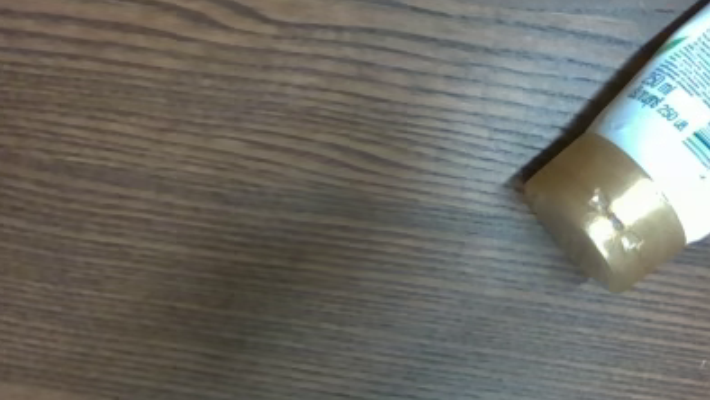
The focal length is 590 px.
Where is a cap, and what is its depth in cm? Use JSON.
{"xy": [606, 213], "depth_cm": 16.9}
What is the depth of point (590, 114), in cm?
21.1
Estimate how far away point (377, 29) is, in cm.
20.8
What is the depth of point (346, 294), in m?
0.224
